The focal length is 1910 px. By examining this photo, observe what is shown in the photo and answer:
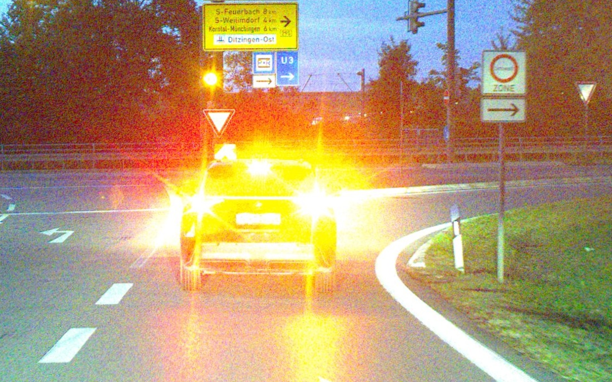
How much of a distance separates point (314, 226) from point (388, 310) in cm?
130

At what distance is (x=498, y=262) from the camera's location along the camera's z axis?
1137 inches

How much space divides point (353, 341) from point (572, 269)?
42.3 feet

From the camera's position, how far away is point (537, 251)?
32.9 metres

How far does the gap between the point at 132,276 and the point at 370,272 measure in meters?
3.57

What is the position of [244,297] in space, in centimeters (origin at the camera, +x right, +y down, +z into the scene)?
(-72, 124, 2214)

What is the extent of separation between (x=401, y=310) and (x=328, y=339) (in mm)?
3554

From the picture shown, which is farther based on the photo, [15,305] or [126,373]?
[15,305]

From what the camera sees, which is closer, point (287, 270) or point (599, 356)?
point (599, 356)

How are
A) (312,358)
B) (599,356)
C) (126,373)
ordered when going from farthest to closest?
(599,356), (312,358), (126,373)

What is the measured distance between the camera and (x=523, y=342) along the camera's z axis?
17.9 metres

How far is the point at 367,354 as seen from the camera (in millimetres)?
16287

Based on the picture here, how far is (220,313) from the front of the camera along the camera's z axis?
2014 cm

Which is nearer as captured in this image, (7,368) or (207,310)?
(7,368)

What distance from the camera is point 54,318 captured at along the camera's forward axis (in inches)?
769

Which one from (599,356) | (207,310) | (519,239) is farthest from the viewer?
(519,239)

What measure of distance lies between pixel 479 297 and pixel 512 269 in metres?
5.31

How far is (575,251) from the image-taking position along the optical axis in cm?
3258

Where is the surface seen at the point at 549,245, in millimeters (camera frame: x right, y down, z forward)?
(4411, 987, 34812)

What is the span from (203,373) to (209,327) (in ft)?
12.3

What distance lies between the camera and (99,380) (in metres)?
14.0

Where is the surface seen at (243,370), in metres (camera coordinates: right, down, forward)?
(-0.49, 1.39, 14.87)

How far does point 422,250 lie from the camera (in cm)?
3189
